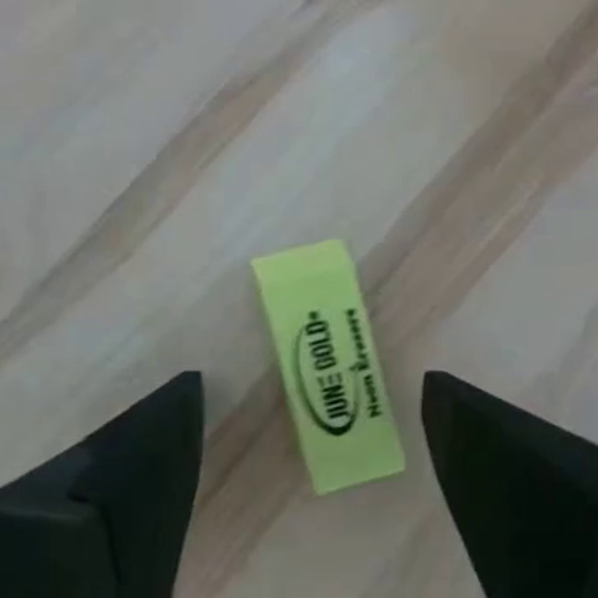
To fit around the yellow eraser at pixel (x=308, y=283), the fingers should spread 1.9 cm.
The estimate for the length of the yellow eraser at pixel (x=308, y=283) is 5.0 cm.
